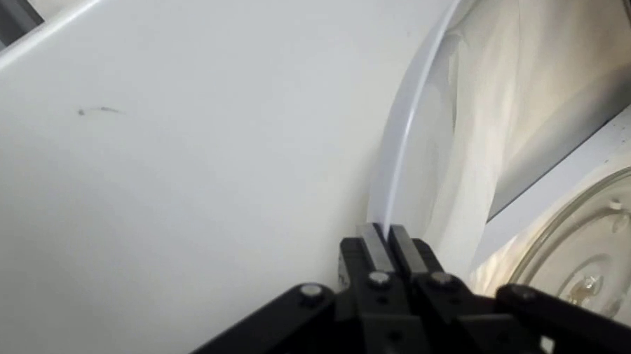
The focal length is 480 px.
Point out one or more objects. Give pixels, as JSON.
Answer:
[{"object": "white plate", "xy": [442, 150]}, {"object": "glass turntable", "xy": [610, 248]}]

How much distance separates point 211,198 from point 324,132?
82mm

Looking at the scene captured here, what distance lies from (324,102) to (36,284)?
0.642 feet

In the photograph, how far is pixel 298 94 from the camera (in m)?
0.289

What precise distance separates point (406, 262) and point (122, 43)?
0.176 metres

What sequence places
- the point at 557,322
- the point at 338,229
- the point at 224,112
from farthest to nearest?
the point at 338,229
the point at 224,112
the point at 557,322

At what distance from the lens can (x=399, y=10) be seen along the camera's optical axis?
303 mm

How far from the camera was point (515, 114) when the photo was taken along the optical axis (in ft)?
1.306

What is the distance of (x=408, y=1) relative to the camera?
30.4 cm

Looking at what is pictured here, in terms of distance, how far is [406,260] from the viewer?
14.1 cm

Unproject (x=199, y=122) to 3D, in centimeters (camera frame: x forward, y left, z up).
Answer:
(26.6, 6.5, 3.0)

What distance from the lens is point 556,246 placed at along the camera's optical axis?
0.416m

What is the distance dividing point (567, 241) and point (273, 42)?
0.310 metres

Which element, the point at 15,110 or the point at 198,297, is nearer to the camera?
the point at 15,110

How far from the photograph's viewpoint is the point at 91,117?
0.778 ft

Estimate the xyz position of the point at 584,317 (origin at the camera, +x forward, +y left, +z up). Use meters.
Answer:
(0.113, -0.062, -0.033)

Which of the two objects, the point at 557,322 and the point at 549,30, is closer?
the point at 557,322

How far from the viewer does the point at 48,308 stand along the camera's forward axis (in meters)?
0.261
